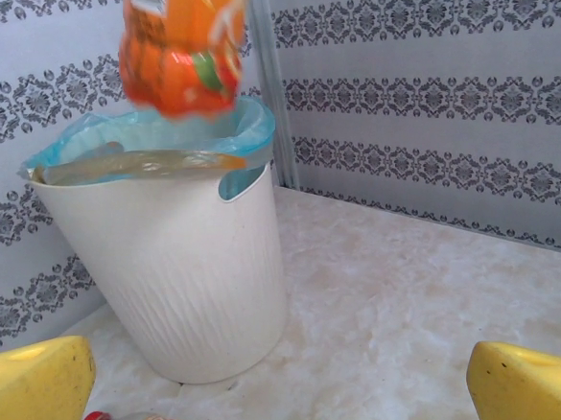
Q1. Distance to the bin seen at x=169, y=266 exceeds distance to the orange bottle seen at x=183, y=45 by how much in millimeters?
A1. 193 mm

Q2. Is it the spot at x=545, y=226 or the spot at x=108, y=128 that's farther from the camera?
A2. the spot at x=545, y=226

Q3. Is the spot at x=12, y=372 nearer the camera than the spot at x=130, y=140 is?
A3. yes

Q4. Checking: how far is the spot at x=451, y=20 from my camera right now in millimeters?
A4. 581 mm

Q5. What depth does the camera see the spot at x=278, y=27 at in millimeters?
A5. 783 mm

